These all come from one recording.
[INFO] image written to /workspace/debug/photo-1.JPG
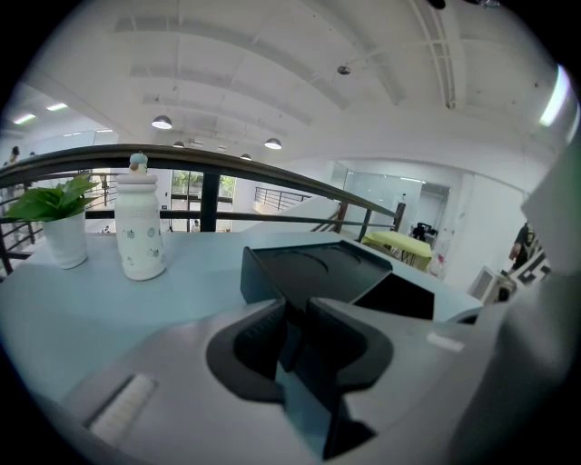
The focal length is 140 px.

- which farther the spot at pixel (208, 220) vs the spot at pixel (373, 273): the spot at pixel (208, 220)
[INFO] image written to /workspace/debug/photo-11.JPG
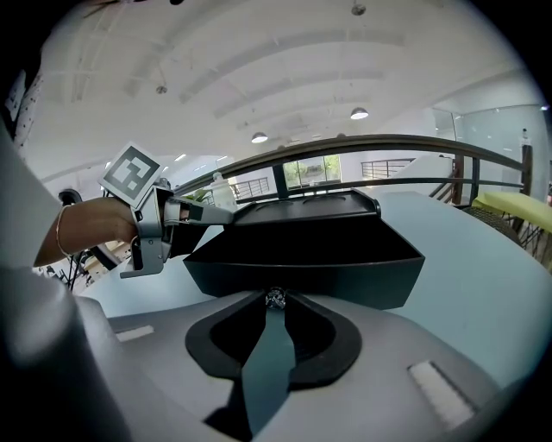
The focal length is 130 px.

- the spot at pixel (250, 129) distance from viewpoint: 445 cm
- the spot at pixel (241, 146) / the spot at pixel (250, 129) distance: 76 cm
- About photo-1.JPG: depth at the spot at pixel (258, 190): 671 cm
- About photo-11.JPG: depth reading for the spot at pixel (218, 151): 407 cm
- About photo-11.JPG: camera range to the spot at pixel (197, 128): 298 cm
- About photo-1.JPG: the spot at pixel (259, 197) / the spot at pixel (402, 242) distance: 643 cm
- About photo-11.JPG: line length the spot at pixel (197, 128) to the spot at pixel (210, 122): 54 cm
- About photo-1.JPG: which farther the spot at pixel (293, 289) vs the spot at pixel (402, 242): the spot at pixel (402, 242)
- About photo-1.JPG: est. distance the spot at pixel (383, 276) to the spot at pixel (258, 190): 717 cm
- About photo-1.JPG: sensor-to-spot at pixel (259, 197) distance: 664 cm
